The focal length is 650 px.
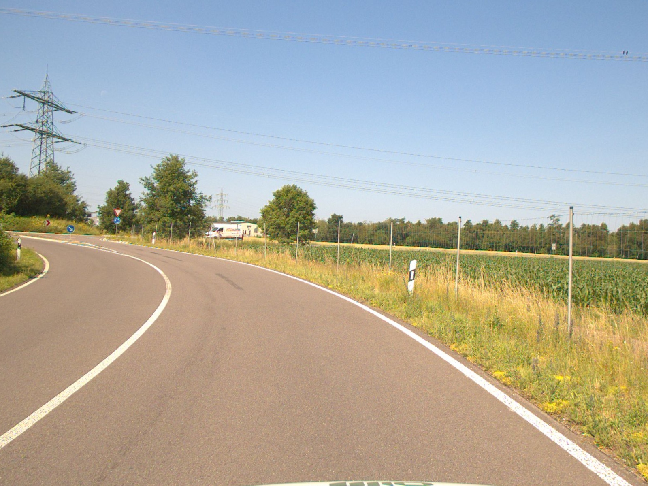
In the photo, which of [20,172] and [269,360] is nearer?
[269,360]

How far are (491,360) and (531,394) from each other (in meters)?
1.51

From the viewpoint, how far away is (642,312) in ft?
55.0

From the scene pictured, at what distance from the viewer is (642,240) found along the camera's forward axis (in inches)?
280

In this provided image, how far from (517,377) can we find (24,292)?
15829 millimetres

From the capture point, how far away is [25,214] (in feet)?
246

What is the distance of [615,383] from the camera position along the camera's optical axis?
6.73 meters

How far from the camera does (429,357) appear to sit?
8.44 metres

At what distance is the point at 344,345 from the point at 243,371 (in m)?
2.14

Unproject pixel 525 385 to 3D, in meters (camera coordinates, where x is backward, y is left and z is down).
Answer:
(-6.63, -2.06, 1.39)

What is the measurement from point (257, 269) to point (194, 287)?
822cm

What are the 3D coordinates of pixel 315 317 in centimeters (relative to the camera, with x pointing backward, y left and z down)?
(-1263, 16, 137)

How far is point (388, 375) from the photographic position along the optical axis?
24.3 ft

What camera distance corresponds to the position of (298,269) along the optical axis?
26281 millimetres

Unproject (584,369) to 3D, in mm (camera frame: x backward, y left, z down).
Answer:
(-7377, -2976, 1377)

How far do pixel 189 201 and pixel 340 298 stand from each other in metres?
56.9

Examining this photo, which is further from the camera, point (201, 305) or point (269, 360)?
point (201, 305)

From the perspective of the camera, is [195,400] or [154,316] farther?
[154,316]

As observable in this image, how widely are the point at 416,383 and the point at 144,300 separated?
10504 millimetres

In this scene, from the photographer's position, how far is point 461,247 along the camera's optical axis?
45.1ft

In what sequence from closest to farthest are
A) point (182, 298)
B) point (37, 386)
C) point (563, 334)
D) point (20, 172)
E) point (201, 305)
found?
point (37, 386) < point (563, 334) < point (201, 305) < point (182, 298) < point (20, 172)

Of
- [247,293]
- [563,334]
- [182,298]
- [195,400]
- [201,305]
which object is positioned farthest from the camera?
[247,293]

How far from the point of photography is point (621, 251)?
7518mm
